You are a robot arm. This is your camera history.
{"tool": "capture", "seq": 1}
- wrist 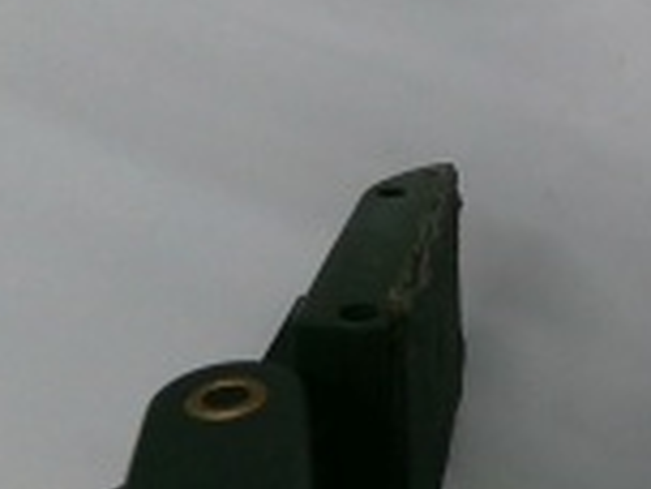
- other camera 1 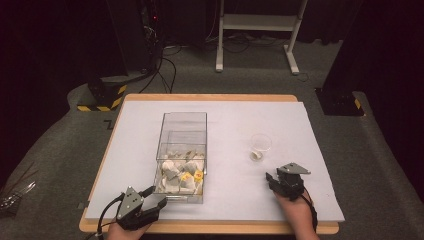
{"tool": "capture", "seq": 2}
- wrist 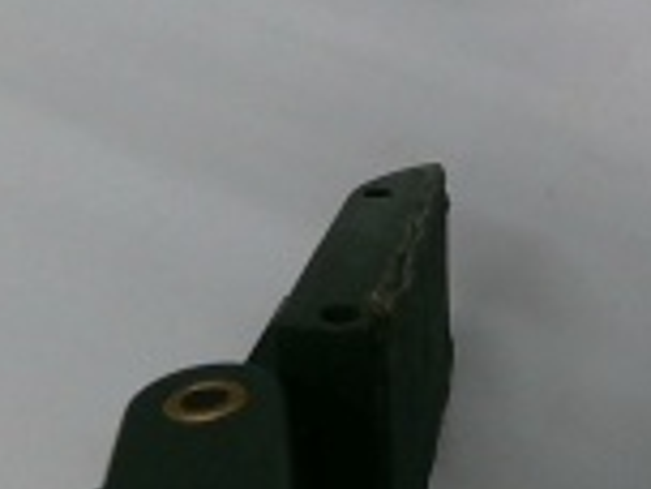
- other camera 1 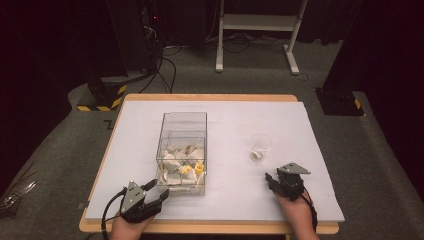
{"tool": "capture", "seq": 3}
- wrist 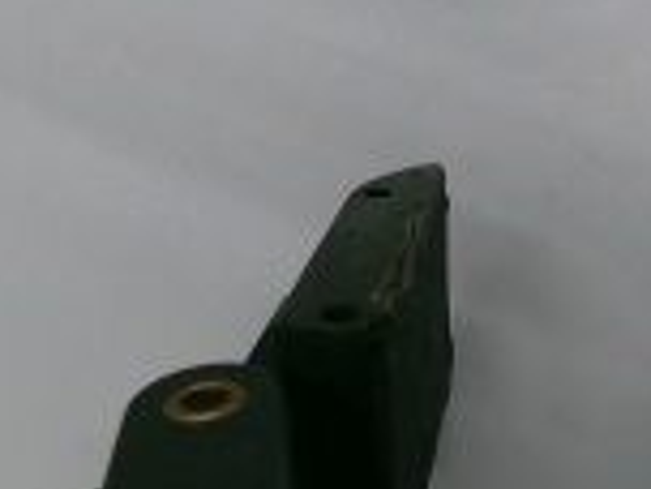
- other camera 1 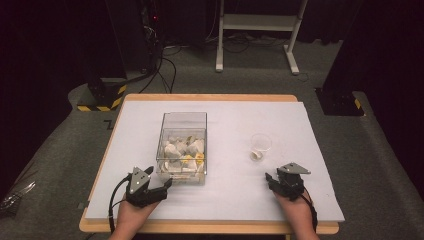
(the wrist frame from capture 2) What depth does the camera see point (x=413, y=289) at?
8.0 centimetres

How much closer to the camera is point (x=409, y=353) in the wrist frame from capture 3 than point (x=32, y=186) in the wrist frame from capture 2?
5.3 centimetres

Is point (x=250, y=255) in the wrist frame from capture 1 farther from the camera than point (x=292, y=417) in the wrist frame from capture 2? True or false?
true

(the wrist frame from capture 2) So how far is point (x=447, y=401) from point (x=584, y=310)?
2.0 centimetres

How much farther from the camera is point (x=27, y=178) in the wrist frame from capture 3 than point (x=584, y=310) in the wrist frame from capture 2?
2.5 centimetres

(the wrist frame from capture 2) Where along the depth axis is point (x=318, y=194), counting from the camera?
12.3 centimetres

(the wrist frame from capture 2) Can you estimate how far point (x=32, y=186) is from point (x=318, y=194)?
3.7 centimetres

